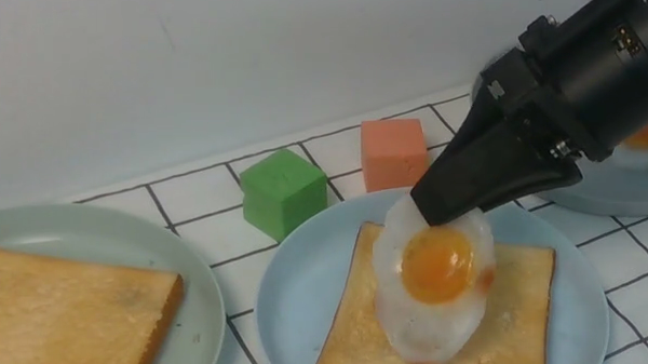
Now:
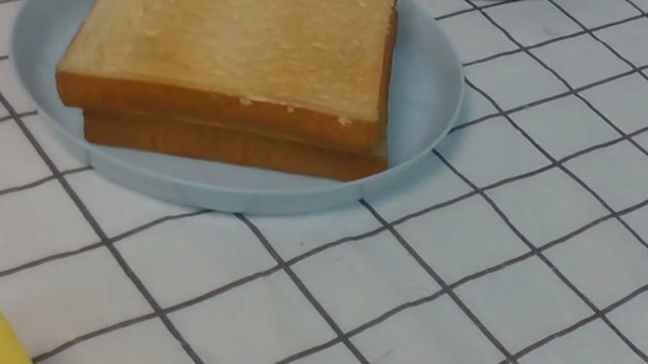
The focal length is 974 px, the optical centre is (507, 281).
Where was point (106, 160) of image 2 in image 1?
out of view
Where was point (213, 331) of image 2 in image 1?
out of view
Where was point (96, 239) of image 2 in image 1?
out of view
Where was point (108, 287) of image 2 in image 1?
out of view
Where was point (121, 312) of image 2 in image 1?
out of view
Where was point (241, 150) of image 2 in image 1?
out of view
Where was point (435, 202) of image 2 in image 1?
out of view
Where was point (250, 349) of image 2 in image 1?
out of view
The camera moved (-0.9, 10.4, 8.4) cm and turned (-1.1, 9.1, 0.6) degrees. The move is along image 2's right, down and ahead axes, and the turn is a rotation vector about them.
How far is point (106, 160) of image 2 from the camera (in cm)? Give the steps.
Same point in image 1: out of view, so can't triangulate
Estimated depth ≈ 36.2 cm
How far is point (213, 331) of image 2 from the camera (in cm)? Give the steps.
Same point in image 1: out of view, so can't triangulate
Estimated depth ≈ 34.0 cm
